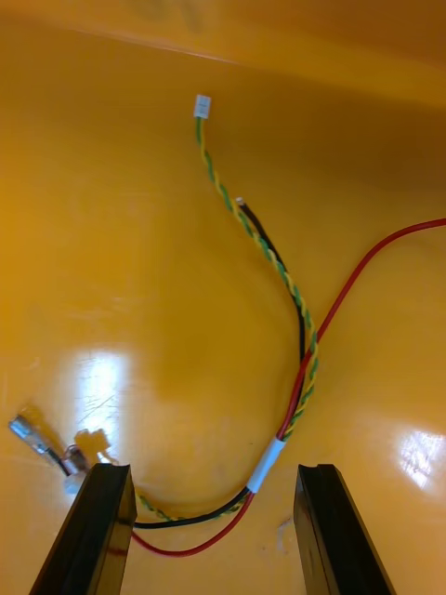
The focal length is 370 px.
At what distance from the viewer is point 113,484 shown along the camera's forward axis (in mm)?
93

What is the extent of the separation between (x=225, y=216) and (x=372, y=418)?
8.9cm

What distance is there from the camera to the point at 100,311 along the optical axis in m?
0.124

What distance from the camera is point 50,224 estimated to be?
0.385 ft

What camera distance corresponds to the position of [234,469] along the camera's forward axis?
13.7 centimetres

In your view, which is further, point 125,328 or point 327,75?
point 125,328

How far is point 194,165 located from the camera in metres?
0.112

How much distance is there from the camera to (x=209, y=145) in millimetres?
111

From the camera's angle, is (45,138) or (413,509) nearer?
(45,138)

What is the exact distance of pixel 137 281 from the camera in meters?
0.121

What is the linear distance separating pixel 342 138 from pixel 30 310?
115mm

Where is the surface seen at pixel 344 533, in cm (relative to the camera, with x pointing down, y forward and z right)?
(5.1, 7.8, 2.8)

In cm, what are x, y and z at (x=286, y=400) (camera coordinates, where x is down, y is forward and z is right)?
(3.7, 13.0, 2.5)

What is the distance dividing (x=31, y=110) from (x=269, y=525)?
16.9cm

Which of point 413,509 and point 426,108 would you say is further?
point 413,509

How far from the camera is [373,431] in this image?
13.3cm

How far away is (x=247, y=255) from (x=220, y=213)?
0.052ft

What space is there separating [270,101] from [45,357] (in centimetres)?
11.1

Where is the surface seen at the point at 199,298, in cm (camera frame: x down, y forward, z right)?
(0.1, 12.2, -0.5)

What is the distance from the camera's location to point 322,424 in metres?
0.132

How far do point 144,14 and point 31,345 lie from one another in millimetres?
107
